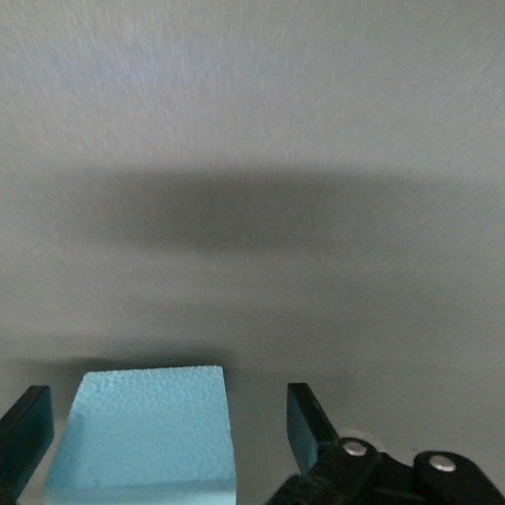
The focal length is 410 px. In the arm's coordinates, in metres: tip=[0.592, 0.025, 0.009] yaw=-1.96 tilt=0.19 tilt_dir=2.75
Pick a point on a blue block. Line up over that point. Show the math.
Blue block: at (145, 425)
Where the gripper would land: (173, 391)
Error right in the image ≈ -0.006 m
Error up in the image ≈ 0.013 m (as if seen from straight overhead; perspective puts the point's pixel below the landing spot)
Image right, in the arm's axes = (cos(yaw), sin(yaw)) = (cos(-1.96), sin(-1.96)) = (-0.379, -0.925)
Image up, in the arm's axes = (-sin(yaw), cos(yaw)) = (0.925, -0.379)
Move = error right · image right + error up · image up = -0.006 · (-0.379, -0.925) + 0.013 · (0.925, -0.379) = (0.014, 0.001) m
Target = tip + move = (0.592, 0.025) + (0.014, 0.001) = (0.606, 0.026) m
Distance to move = √(0.014² + 0.001²) = 0.014 m
Lined up before the move (within 0.02 m)? 0.014 < 0.02, so yes
